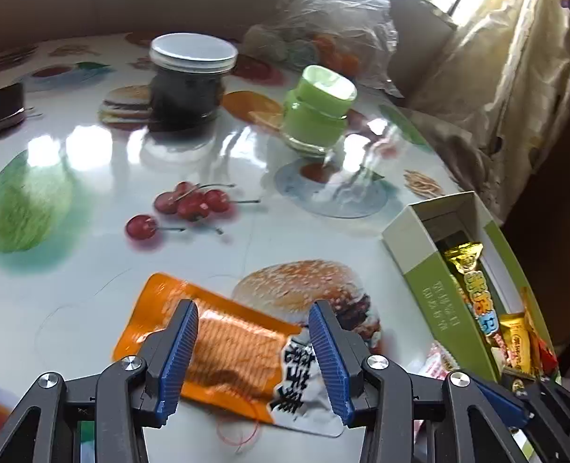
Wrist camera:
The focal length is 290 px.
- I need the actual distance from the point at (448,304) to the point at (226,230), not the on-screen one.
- My estimate is 15.4 centimeters.
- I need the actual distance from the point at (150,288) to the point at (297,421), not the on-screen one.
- My estimate is 9.9 centimeters.
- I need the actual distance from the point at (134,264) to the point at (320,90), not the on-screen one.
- My estimate is 17.7 centimeters.
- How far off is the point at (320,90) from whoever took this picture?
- Looks like 20.1 centimeters.
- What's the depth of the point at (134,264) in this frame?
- It's roughly 13.6 centimeters from the lens.
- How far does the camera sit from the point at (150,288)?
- I'd estimate 13.1 centimeters.
